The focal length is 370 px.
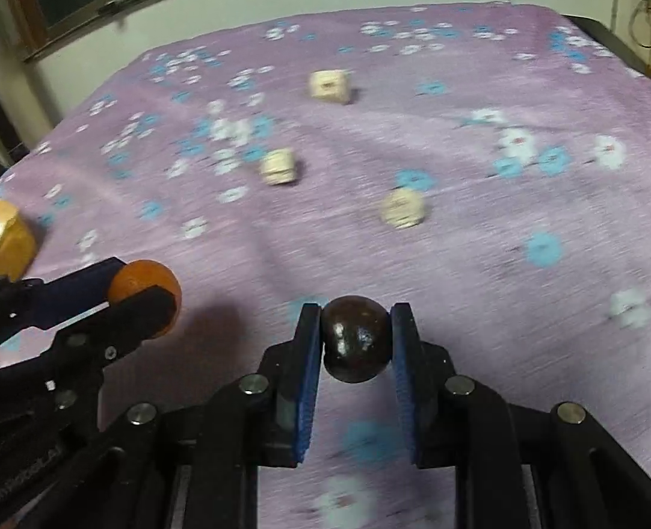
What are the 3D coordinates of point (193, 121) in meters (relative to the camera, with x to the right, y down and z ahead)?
(-0.133, -0.137, 0.332)

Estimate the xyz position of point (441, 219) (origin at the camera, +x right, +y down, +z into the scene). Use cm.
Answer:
(6.5, -2.4, 19.8)

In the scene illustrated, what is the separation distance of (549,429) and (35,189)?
0.499m

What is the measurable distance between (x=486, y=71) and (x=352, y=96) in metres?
0.127

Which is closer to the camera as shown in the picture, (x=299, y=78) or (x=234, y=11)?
(x=299, y=78)

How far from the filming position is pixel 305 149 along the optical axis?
25.3cm

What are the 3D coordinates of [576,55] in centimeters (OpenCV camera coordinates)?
(24.9, -20.3, 26.2)

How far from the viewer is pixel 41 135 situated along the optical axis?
4.677ft

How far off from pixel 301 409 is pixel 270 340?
0.331 ft

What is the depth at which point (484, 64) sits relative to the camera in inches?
11.44

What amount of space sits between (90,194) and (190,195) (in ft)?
0.441

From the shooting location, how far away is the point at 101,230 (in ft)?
0.847

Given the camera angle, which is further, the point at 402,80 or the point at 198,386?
the point at 402,80

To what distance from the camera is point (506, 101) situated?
0.811ft

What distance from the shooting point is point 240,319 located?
0.606 ft

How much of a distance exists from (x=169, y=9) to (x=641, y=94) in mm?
1458

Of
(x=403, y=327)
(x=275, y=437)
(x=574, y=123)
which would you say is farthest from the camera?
(x=574, y=123)

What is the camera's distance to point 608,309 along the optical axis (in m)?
0.139

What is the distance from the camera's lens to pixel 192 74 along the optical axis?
16.72 inches

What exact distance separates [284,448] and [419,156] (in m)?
0.205

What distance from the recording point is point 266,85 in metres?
0.357

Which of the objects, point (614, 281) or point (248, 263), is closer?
point (614, 281)

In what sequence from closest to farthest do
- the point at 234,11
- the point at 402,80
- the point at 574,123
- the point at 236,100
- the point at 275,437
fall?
the point at 275,437, the point at 574,123, the point at 402,80, the point at 236,100, the point at 234,11
